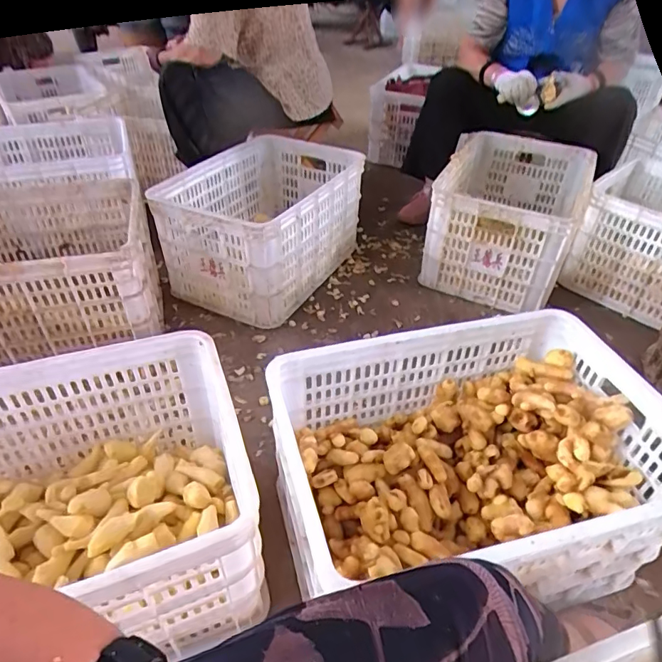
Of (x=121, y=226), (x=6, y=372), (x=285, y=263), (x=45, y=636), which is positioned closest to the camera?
(x=45, y=636)

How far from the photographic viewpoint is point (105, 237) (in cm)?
129.6

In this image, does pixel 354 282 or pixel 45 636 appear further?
pixel 354 282

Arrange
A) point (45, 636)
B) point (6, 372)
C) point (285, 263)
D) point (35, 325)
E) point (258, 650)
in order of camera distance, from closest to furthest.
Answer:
point (45, 636)
point (258, 650)
point (6, 372)
point (35, 325)
point (285, 263)

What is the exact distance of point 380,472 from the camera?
0.769 metres

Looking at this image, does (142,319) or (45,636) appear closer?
(45,636)

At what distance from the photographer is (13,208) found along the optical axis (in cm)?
111.6

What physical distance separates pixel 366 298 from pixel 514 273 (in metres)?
0.381

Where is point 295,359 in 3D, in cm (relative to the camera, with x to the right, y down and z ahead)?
(-5.3, 4.3, 72.4)

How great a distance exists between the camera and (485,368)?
2.802ft

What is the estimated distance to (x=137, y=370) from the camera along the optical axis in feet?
2.442

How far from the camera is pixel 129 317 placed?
3.271 ft

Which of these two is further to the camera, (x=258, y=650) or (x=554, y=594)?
(x=554, y=594)

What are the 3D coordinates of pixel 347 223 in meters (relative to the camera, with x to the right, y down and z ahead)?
(0.049, -0.311, 1.403)

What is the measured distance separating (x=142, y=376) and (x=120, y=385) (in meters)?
0.035

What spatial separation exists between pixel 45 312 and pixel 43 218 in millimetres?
299

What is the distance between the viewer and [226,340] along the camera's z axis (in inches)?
45.84

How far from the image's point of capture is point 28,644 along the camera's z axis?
23.9 cm

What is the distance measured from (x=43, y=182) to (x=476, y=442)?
1.110 metres

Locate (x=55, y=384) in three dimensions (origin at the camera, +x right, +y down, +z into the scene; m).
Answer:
(-0.400, 0.078, 0.703)

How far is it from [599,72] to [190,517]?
5.366 feet

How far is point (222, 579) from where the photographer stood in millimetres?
567

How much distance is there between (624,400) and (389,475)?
37.0 cm
